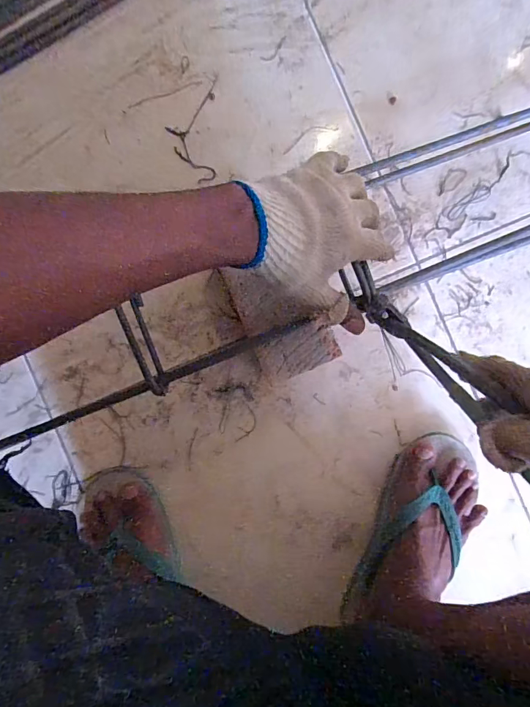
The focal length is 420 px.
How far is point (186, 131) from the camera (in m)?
0.536
